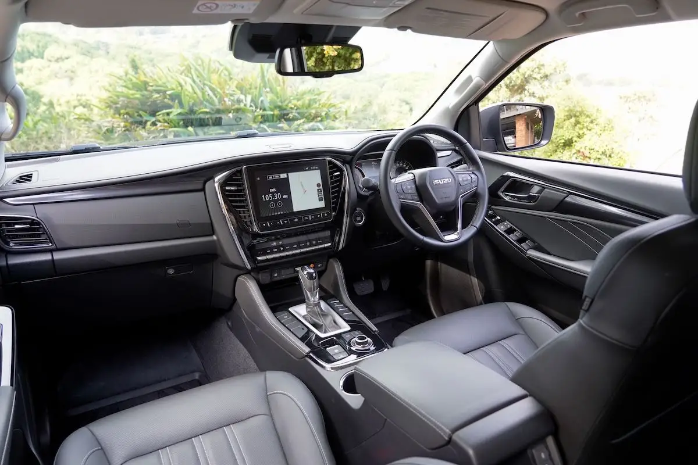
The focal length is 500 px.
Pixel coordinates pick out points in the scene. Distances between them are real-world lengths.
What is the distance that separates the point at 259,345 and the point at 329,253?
59 centimetres

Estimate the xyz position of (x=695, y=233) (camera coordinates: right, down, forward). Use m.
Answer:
(0.66, 0.00, 0.96)

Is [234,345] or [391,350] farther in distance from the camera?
[234,345]

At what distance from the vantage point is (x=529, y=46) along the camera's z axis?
259 cm

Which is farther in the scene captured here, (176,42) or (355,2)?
(176,42)

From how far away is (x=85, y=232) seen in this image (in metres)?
2.10

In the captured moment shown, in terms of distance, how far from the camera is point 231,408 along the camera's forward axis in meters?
1.79

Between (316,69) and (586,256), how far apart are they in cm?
159

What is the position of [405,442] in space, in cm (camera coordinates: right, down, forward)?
(15, 54, 130)

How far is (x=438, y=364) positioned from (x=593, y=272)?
51cm

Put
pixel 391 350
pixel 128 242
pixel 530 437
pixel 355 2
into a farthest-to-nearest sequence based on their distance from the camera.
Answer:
pixel 128 242, pixel 355 2, pixel 391 350, pixel 530 437

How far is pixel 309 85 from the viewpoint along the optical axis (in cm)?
298

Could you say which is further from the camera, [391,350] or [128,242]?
[128,242]

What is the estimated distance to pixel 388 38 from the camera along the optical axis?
2.69 m

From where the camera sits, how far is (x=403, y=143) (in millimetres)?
2553

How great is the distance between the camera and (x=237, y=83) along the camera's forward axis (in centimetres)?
274

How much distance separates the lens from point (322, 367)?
1.96 m

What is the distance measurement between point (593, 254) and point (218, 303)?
1.89 meters

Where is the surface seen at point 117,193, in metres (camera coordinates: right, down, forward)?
(-0.98, -0.17, 2.13)

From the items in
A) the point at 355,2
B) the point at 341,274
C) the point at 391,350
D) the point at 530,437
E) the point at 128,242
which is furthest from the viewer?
the point at 341,274

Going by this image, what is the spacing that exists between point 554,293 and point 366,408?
59.3 inches

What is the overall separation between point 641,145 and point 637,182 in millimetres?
553

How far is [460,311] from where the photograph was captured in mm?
2328
